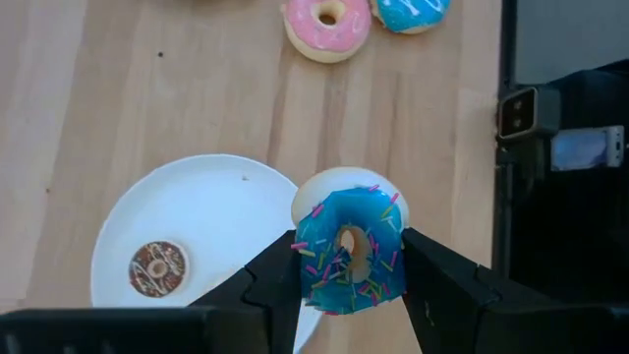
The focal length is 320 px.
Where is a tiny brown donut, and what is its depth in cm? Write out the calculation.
Position in the image: (158, 266)
Edge pixels: (129, 269), (187, 269)
Apparent size = 187 - 129 = 58 px
Physical size ~ 4.8 cm
Depth = focal length * physical size / apparent size = 320 * 4.8 / 58 = 26.5 cm
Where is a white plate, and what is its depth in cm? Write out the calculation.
Position in the image: (208, 205)
Edge pixels: (91, 293), (270, 168)
Apparent size = sqrt((270 - 91)**2 + (293 - 168)**2) = 218 px
Physical size ~ 17.8 cm
Depth = focal length * physical size / apparent size = 320 * 17.8 / 218 = 26.1 cm
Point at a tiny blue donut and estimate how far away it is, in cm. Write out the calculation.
Position in the image: (409, 16)
Edge pixels: (376, 17), (443, 17)
Apparent size = 443 - 376 = 67 px
Physical size ~ 6.7 cm
Depth = focal length * physical size / apparent size = 320 * 6.7 / 67 = 32.0 cm
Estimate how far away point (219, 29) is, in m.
0.318
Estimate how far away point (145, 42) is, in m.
0.307
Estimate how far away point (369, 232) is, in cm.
9.6
